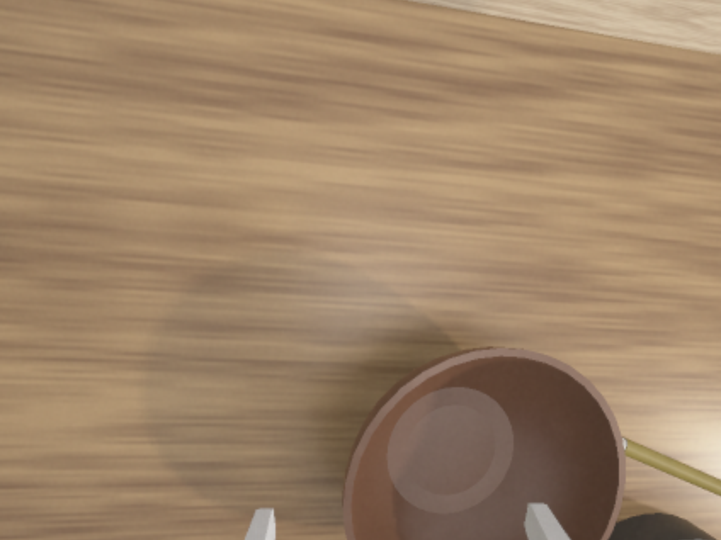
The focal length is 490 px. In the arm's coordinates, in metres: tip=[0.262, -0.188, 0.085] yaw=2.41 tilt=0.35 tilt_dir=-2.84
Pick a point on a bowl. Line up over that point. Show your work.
Bowl: at (478, 483)
Going straight down, the gripper lands at: (364, 445)
Error right in the image ≈ 0.063 m
Error up in the image ≈ -0.042 m
Image right, in the arm's axes = (cos(yaw), sin(yaw)) = (cos(2.41), sin(2.41)) = (-0.744, 0.668)
Image up, in the arm's axes = (-sin(yaw), cos(yaw)) = (-0.668, -0.744)
Move = error right * image right + error up * image up = 0.063 * (-0.744, 0.668) + (-0.042) * (-0.668, -0.744) = (-0.019, 0.073) m
New position = tip + move = (0.262, -0.188) + (-0.019, 0.073) = (0.243, -0.115) m
Distance to move = sqrt((-0.019)^2 + 0.073^2) = 0.075 m
Lined up before moving (within 0.02 m)? 0.075 >= 0.02, so no
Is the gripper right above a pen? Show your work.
Pen: at (703, 481)
Going straight down, the gripper lands at: (364, 445)
Error right in the image ≈ 0.185 m
Error up in the image ≈ -0.053 m
Image right, in the arm's axes = (cos(yaw), sin(yaw)) = (cos(2.41), sin(2.41)) = (-0.744, 0.668)
Image up, in the arm's axes = (-sin(yaw), cos(yaw)) = (-0.668, -0.744)
Move = error right * image right + error up * image up = 0.185 * (-0.744, 0.668) + (-0.053) * (-0.668, -0.744) = (-0.102, 0.163) m
New position = tip + move = (0.262, -0.188) + (-0.102, 0.163) = (0.160, -0.025) m
Distance to move = sqrt((-0.102)^2 + 0.163^2) = 0.192 m
Lined up (within 0.02 m)? 0.192 >= 0.02, so no
